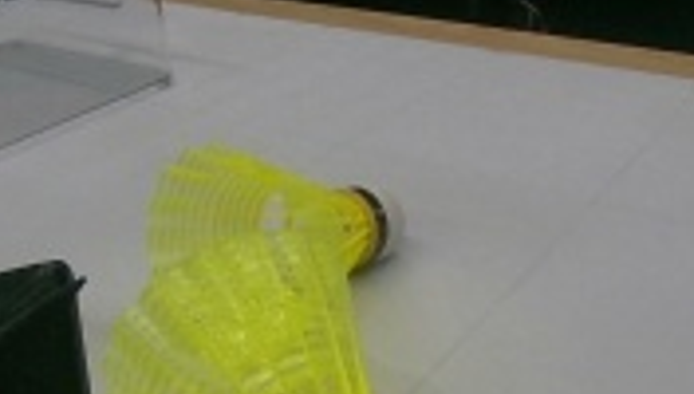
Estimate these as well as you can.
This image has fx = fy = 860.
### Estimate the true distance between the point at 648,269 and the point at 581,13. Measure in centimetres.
111.7

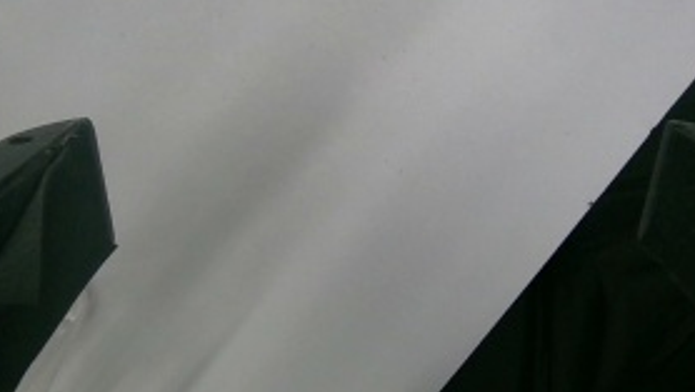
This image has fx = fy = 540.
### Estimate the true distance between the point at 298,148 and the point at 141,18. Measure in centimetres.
6.0

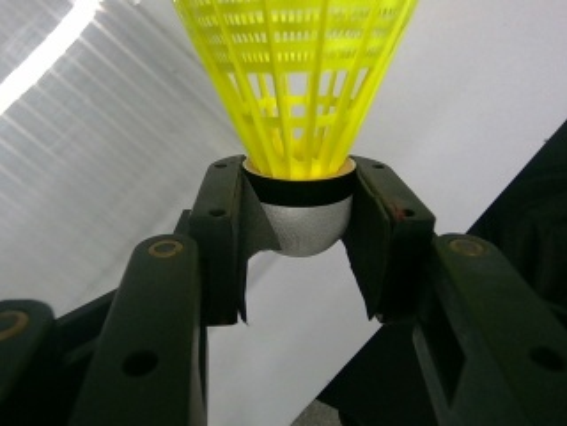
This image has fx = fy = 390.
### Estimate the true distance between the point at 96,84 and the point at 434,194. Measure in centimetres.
19.4

